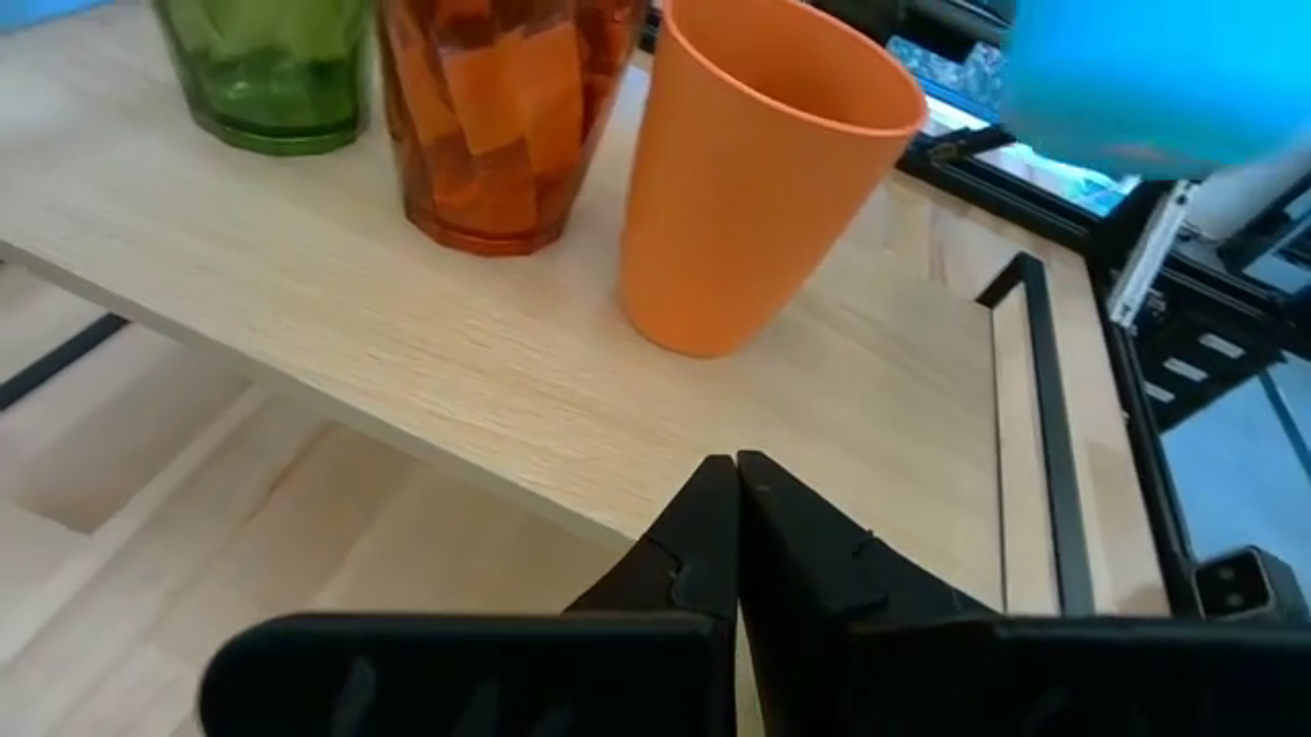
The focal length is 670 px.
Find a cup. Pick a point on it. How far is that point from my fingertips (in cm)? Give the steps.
Where the fingertips would meet: at (722, 491), depth: about 11.0 cm
Cup: at (826, 129), depth: about 15.9 cm
Forward = object depth - fingertip depth = 15.9 - 11.0 = 4.9 cm
Right of the fingertips: about 3.0 cm
Down from the fingertips: about -7.8 cm
Straight-line distance = sqrt(forward^2 + right^2 + down^2) = sqrt(4.9^2 + 3.0^2 + (-7.8)^2) = 9.7 cm
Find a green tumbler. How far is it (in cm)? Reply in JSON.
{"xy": [271, 54], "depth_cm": 21.7}
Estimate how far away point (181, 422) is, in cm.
31.7
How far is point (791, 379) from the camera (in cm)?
25.1
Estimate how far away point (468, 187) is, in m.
0.220
